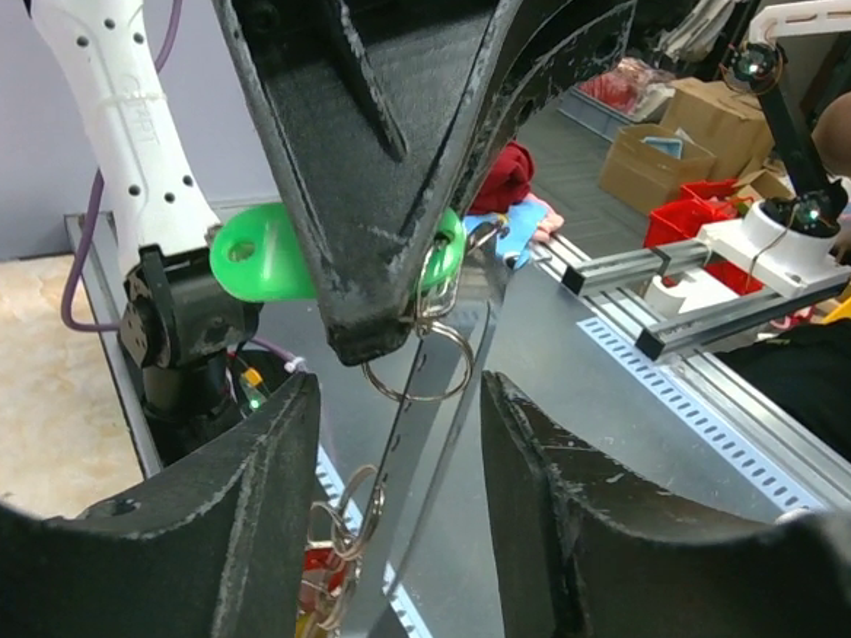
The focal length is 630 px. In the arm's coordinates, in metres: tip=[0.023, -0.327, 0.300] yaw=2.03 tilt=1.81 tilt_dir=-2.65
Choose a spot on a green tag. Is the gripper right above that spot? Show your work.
Green tag: at (260, 257)
Going straight down, the gripper lands at: (399, 389)
Gap right in the picture ≈ -0.033 m
Gap up in the picture ≈ -0.007 m (measured in the arm's xy plane; from this camera angle, the point appears above the landing spot)
Picture right, in the arm's axes = (cos(yaw), sin(yaw)) = (cos(2.03), sin(2.03)) = (-0.443, 0.896)
Picture up, in the arm's axes = (-sin(yaw), cos(yaw)) = (-0.896, -0.443)
Move = gap right · picture right + gap up · picture up = -0.033 · (-0.443, 0.896) + (-0.007) · (-0.896, -0.443) = (0.021, -0.026) m
Target = tip + move = (0.023, -0.327) + (0.021, -0.026) = (0.044, -0.353) m
Length of the move = √(0.021² + (-0.026)²) = 0.033 m
Lined up (within 0.02 m)? 0.033 ≥ 0.02, so no
